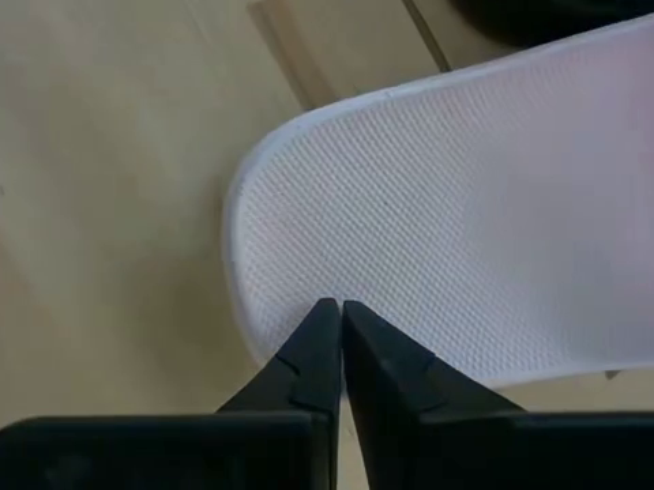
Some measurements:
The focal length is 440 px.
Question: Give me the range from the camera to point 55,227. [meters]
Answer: approx. 0.102 meters

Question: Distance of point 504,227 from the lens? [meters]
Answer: approx. 0.125 meters

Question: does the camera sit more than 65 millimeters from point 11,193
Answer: yes

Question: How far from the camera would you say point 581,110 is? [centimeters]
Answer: approx. 12.8 centimeters

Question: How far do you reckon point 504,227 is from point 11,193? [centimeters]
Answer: approx. 12.6 centimeters

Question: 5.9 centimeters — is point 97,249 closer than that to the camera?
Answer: no

